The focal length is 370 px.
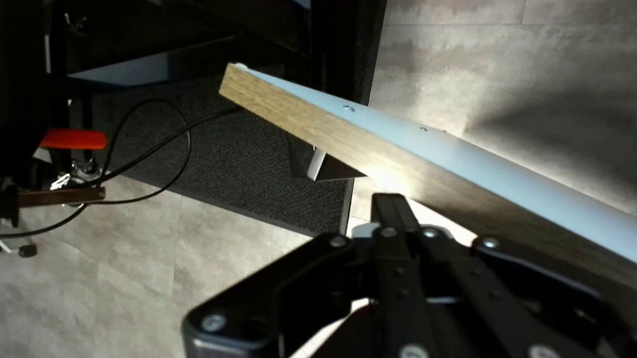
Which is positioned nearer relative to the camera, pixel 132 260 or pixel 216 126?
pixel 216 126

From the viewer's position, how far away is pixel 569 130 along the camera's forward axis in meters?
0.686

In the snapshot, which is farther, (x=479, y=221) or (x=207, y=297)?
(x=207, y=297)

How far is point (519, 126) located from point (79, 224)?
5.537 feet

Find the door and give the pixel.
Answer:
[497,159]

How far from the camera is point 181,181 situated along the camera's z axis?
1213 mm

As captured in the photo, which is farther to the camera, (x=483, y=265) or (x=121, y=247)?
(x=121, y=247)

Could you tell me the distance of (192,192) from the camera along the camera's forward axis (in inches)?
46.95

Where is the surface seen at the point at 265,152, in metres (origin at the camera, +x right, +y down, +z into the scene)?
(-0.159, -0.080, 1.034)

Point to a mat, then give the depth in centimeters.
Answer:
(239, 164), 108.4 centimeters

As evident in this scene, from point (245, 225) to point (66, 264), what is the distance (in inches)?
42.78

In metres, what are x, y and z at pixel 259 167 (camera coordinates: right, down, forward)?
(-0.177, -0.038, 1.047)

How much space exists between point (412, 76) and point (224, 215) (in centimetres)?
68.6

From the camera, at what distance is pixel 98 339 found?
153.4cm

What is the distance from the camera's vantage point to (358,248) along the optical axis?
12.7 centimetres

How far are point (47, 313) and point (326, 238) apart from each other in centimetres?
218.2

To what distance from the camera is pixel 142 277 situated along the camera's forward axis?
4.468 feet

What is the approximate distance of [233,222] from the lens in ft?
3.661

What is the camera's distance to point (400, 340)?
71 millimetres
